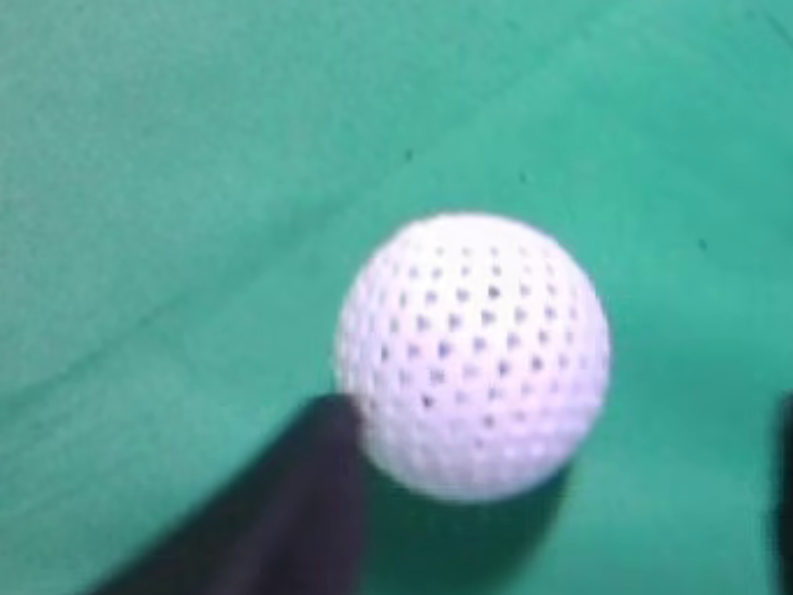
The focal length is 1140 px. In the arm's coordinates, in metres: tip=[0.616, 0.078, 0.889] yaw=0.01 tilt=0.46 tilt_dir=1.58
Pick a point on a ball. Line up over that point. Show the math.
Ball: pixel (473, 356)
Going straight down, the gripper lands at: (576, 434)
Gap right in the image ≈ -0.014 m
Gap up in the image ≈ 0.011 m
Image right, in the arm's axes = (cos(yaw), sin(yaw)) = (cos(0.01), sin(0.01)) = (1.000, 0.010)
Image up, in the arm's axes = (-sin(yaw), cos(yaw)) = (-0.010, 1.000)
Move = gap right × image right + gap up × image up = -0.014 × (1.000, 0.010) + 0.011 × (-0.010, 1.000) = (-0.014, 0.011) m
Target = tip + move = (0.616, 0.078) + (-0.014, 0.011) = (0.602, 0.089) m
Distance to move = √((-0.014)² + 0.011²) = 0.018 m
Lined up before moving (within 0.02 m)? 0.018 < 0.02, so yes
